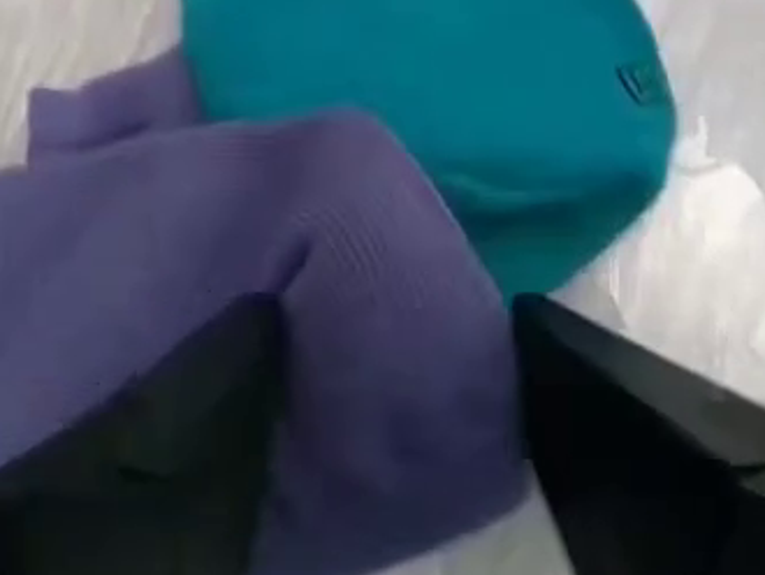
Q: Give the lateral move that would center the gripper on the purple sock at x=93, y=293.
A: 49 mm to the left
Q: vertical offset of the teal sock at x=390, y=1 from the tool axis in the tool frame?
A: 43 mm up
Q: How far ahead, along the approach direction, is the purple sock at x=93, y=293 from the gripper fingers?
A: about 18 mm
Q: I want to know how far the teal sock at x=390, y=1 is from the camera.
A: about 135 mm
